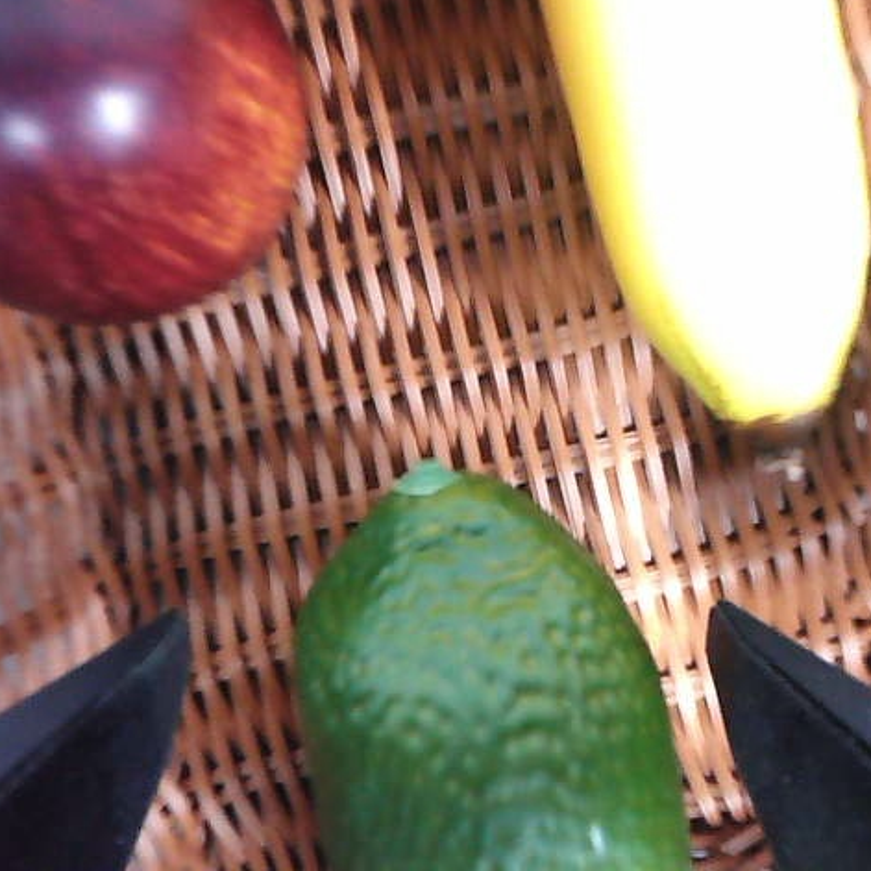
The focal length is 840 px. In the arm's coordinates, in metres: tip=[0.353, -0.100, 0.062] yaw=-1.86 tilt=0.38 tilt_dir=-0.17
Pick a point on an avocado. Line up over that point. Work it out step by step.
Avocado: at (485, 694)
Where the gripper would land: (458, 630)
Gap right in the picture ≈ 0.004 m
Gap up in the picture ≈ -0.003 m
Picture right, in the arm's axes = (cos(yaw), sin(yaw)) = (cos(-1.86), sin(-1.86)) = (-0.285, -0.958)
Picture up, in the arm's axes = (-sin(yaw), cos(yaw)) = (0.958, -0.285)
Move = gap right × picture right + gap up × picture up = 0.004 × (-0.285, -0.958) + (-0.003) × (0.958, -0.285) = (-0.004, -0.003) m
Target = tip + move = (0.353, -0.100) + (-0.004, -0.003) = (0.349, -0.103) m
Length of the move = √((-0.004)² + (-0.003)²) = 0.005 m
Lined up before moving (within 0.02 m)? 0.005 < 0.02, so yes
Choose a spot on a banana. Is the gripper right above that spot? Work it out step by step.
Banana: at (725, 189)
Where the gripper would land: (458, 630)
Gap right in the picture ≈ 0.038 m
Gap up in the picture ≈ 0.062 m
Picture right, in the arm's axes = (cos(yaw), sin(yaw)) = (cos(-1.86), sin(-1.86)) = (-0.285, -0.958)
Picture up, in the arm's axes = (-sin(yaw), cos(yaw)) = (0.958, -0.285)
Move = gap right × picture right + gap up × picture up = 0.038 × (-0.285, -0.958) + 0.062 × (0.958, -0.285) = (0.049, -0.054) m
Target = tip + move = (0.353, -0.100) + (0.049, -0.054) = (0.402, -0.154) m
Length of the move = √(0.049² + (-0.054)²) = 0.073 m
Lined up (within 0.02 m)? 0.073 ≥ 0.02, so no
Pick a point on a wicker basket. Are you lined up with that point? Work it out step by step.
Wicker basket: at (457, 354)
Where the gripper would land: (458, 630)
Gap right in the picture ≈ -0.002 m
Gap up in the picture ≈ 0.044 m
Picture right, in the arm's axes = (cos(yaw), sin(yaw)) = (cos(-1.86), sin(-1.86)) = (-0.285, -0.958)
Picture up, in the arm's axes = (-sin(yaw), cos(yaw)) = (0.958, -0.285)
Move = gap right × picture right + gap up × picture up = -0.002 × (-0.285, -0.958) + 0.044 × (0.958, -0.285) = (0.043, -0.011) m
Target = tip + move = (0.353, -0.100) + (0.043, -0.011) = (0.396, -0.111) m
Length of the move = √(0.043² + (-0.011)²) = 0.044 m
Lined up (within 0.02 m)? 0.044 ≥ 0.02, so no
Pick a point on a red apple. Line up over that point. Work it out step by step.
Red apple: at (71, 139)
Where the gripper would land: (458, 630)
Gap right in the picture ≈ -0.045 m
Gap up in the picture ≈ 0.064 m
Picture right, in the arm's axes = (cos(yaw), sin(yaw)) = (cos(-1.86), sin(-1.86)) = (-0.285, -0.958)
Picture up, in the arm's axes = (-sin(yaw), cos(yaw)) = (0.958, -0.285)
Move = gap right × picture right + gap up × picture up = -0.045 × (-0.285, -0.958) + 0.064 × (0.958, -0.285) = (0.074, 0.025) m
Target = tip + move = (0.353, -0.100) + (0.074, 0.025) = (0.427, -0.075) m
Length of the move = √(0.074² + 0.025²) = 0.078 m
Lined up before moving (within 0.02 m)? 0.078 ≥ 0.02, so no
